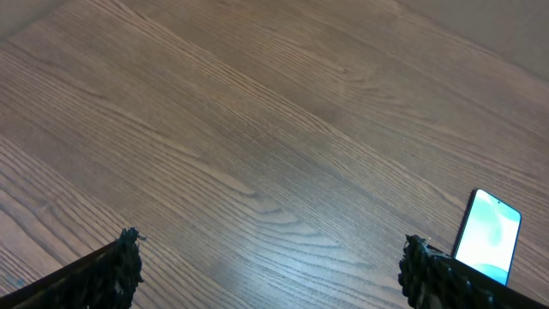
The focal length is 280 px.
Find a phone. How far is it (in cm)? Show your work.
Location: (485, 247)
Edges: (461, 227), (516, 244)
Apparent size = √((516 − 461)² + (244 − 227)²) = 58 px
Real size ≈ 8.2 cm
Distance from the camera = focal length × real size ÷ apparent size = 280 × 8.2 ÷ 58 = 39.6 cm
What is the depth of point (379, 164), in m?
0.43
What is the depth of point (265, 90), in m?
0.46
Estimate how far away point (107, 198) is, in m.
0.36
